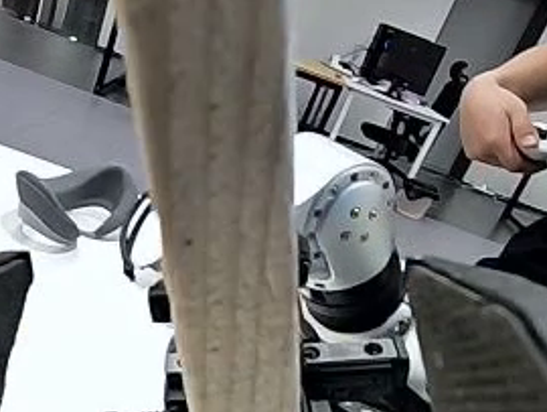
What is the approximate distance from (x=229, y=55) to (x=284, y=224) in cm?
2.3

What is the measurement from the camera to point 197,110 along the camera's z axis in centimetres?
7.3

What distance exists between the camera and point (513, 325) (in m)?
0.07

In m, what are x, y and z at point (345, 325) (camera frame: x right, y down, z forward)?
(0.042, 0.070, 0.361)

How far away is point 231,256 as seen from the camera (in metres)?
0.09

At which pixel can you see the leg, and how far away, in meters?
[213, 260], 0.085 meters

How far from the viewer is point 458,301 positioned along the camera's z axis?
82 millimetres

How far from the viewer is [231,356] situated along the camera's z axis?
0.09 meters

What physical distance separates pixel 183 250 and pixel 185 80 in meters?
0.02

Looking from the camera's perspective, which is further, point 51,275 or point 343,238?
point 51,275

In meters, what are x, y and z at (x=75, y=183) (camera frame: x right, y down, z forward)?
(-0.245, -0.028, 0.746)

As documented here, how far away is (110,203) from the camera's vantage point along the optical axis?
79.1 cm

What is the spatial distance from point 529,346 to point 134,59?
53 mm

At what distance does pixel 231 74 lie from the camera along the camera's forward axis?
0.07 meters

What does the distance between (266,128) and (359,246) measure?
10.68 inches

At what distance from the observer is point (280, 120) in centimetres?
7.5
